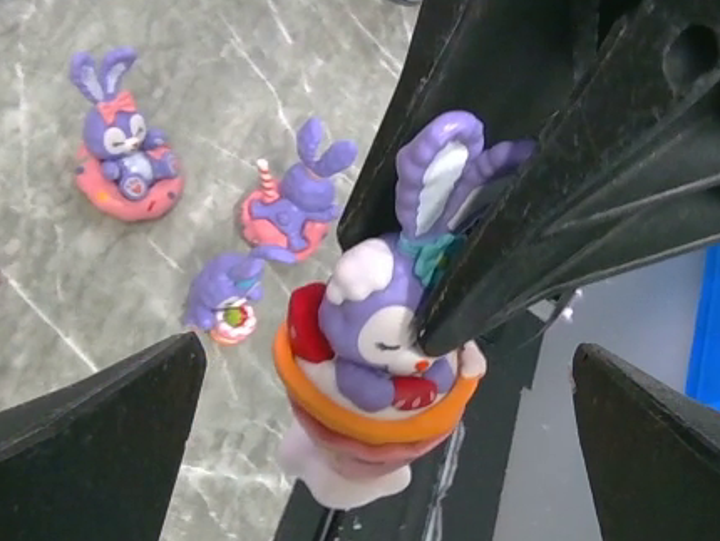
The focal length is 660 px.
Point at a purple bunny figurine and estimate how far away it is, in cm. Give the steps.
Position in the image: (290, 213)
Opposite edges: (277, 245), (322, 126)
Span in the image = √((322 - 277)² + (245 - 126)²) = 127 px
Physical span ≈ 8.3 cm
Depth = focal length × physical span / span in the image = 660 × 8.3 / 127 = 43.1 cm
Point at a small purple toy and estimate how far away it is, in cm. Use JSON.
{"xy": [228, 282], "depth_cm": 36.3}
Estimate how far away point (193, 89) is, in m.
0.455
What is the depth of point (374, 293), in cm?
13.6
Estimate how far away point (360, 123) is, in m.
0.530
